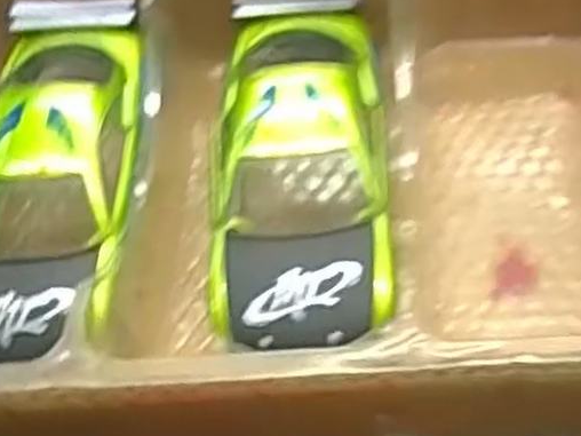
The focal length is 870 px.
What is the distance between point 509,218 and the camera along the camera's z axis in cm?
26.5

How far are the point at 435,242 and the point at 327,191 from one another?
0.133 feet

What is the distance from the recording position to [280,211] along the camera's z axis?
28.2 cm

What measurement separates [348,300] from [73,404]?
0.07 meters

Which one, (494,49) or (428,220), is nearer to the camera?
(428,220)

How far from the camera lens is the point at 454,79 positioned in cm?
30.6

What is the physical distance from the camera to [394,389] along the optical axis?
0.669 ft

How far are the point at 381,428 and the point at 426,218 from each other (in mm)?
78

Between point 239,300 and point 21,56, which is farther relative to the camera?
point 21,56

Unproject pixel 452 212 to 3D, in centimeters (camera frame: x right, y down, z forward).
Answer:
(5.2, -0.2, 27.1)

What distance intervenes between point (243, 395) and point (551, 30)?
0.18m

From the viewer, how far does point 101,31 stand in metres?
0.30

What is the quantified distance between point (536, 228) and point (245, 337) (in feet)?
0.31

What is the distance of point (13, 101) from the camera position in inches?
11.23

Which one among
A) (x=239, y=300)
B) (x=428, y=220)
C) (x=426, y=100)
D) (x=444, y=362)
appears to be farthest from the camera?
(x=426, y=100)

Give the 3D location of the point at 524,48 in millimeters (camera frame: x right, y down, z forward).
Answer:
(86, -62, 306)

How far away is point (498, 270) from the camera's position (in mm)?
256

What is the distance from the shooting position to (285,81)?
0.27 m

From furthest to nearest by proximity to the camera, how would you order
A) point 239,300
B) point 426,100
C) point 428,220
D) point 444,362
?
point 426,100, point 428,220, point 239,300, point 444,362

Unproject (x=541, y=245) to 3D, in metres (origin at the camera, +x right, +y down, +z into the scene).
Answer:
(0.077, 0.009, 0.259)

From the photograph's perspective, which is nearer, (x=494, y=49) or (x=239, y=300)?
(x=239, y=300)

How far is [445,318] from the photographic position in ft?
0.83
